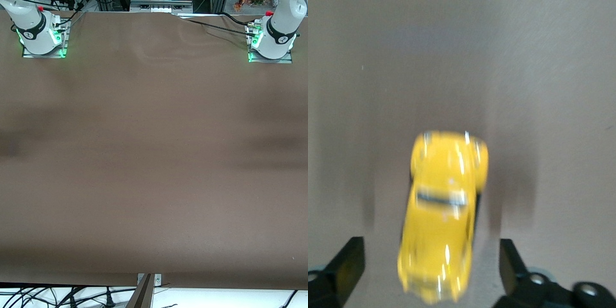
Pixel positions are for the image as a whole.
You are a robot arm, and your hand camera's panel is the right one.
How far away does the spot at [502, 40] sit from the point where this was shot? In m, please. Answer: 0.162
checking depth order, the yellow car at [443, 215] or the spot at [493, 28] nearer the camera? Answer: yellow car at [443, 215]
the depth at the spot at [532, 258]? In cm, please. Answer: 16.7
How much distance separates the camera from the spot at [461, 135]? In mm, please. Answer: 165
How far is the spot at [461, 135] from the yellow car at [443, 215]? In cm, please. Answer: 5.8
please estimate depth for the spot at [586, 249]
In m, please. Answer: 0.165
